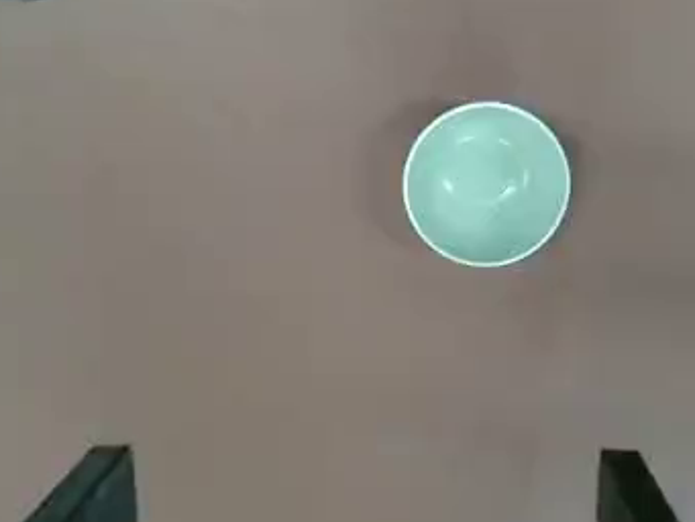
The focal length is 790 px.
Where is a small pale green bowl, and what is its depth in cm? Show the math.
Location: (488, 178)
Endpoints: (404, 184), (569, 184)
Apparent span = 569 - 404 = 165 px
Physical span ≈ 12.1 cm
Depth = focal length * physical span / apparent span = 790 * 12.1 / 165 = 57.9 cm
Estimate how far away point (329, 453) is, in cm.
66.9
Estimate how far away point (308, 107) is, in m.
0.614
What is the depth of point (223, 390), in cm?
65.8
